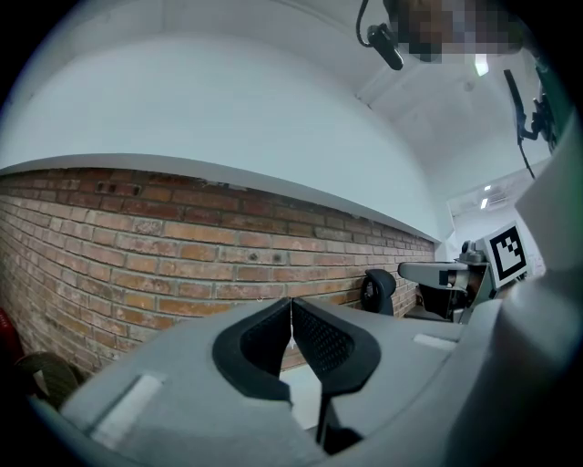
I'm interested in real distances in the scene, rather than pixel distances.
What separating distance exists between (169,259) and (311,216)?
0.553 meters

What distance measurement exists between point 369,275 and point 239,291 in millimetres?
509

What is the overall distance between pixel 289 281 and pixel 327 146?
1.878 ft

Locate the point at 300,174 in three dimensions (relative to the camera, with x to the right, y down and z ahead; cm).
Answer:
(2.8, -18.4, 42.9)

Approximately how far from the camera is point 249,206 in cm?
48.3

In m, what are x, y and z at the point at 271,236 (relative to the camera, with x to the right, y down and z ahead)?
(-0.075, 0.021, 0.497)

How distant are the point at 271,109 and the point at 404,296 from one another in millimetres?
1482

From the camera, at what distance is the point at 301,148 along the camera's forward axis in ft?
1.490

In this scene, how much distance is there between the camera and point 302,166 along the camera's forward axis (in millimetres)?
441

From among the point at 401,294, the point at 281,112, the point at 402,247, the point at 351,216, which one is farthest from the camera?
the point at 402,247

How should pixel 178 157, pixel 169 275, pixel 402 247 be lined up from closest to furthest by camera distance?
pixel 178 157, pixel 169 275, pixel 402 247

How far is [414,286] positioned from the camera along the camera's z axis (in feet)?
3.248

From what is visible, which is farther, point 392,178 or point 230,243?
point 392,178

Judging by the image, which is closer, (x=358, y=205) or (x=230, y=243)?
(x=230, y=243)

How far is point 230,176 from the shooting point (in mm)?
379

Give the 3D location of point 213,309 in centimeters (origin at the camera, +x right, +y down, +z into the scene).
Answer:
(-24.3, 24.6, 36.1)

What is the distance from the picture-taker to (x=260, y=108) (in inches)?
16.36

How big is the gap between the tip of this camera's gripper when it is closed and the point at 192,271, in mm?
407

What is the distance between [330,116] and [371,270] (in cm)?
81.8

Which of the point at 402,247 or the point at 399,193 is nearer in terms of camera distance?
the point at 399,193

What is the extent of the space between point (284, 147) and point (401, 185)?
0.926 m

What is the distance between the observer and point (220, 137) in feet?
1.095

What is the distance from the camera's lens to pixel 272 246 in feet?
1.615

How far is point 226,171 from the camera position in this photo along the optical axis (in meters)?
0.352

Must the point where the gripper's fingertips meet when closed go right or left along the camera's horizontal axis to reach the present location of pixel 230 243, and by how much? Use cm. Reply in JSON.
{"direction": "left", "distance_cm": 21.1}

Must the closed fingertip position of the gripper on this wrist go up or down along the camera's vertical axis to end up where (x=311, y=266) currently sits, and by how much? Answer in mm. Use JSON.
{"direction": "down", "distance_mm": 92}

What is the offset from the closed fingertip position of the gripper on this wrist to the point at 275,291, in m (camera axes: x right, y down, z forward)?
(-0.064, 0.160, 0.351)
